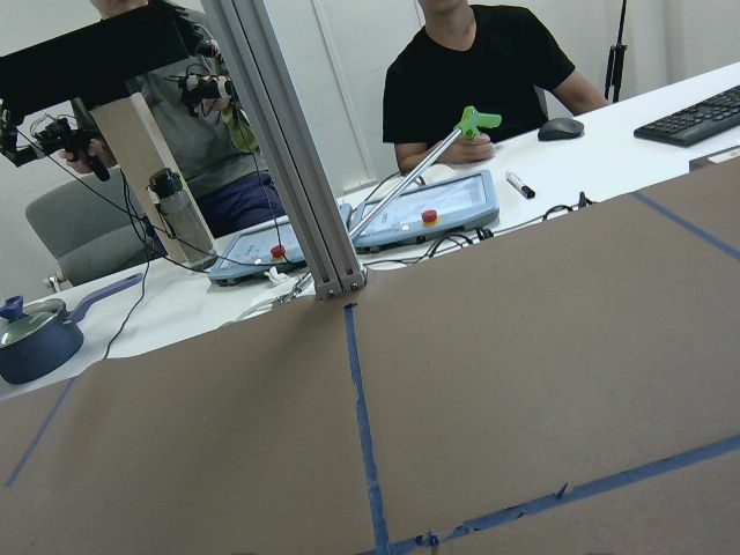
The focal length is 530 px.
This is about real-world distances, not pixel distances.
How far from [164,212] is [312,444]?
2.815ft

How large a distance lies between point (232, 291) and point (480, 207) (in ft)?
1.671

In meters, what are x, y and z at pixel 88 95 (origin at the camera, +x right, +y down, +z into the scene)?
(-0.586, -0.374, 1.104)

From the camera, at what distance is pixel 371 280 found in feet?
2.335

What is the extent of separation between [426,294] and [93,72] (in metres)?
0.893

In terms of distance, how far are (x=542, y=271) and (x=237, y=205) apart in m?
1.099

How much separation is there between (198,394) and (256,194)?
999 mm

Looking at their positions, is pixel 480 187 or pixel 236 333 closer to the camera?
pixel 236 333

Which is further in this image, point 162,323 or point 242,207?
point 242,207

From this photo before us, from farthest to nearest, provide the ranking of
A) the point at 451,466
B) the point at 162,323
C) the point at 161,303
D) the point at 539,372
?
1. the point at 161,303
2. the point at 162,323
3. the point at 539,372
4. the point at 451,466

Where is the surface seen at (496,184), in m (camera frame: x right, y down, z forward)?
(0.265, -0.194, 1.134)

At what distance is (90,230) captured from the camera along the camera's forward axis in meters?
2.164

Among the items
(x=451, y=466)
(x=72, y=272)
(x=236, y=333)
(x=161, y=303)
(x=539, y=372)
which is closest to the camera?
(x=451, y=466)

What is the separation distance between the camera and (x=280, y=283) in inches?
39.85

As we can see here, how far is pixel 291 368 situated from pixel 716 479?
1.326 feet

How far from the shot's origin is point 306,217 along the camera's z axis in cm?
64.4

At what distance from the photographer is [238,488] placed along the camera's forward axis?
18.32 inches

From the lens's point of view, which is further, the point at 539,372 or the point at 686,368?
the point at 539,372

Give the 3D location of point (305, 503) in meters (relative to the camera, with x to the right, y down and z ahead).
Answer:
(-0.053, 0.183, 0.429)

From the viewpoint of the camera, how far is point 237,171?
1.560 metres

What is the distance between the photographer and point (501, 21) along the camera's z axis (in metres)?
1.450

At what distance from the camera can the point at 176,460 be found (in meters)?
0.523

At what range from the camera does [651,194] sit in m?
0.685
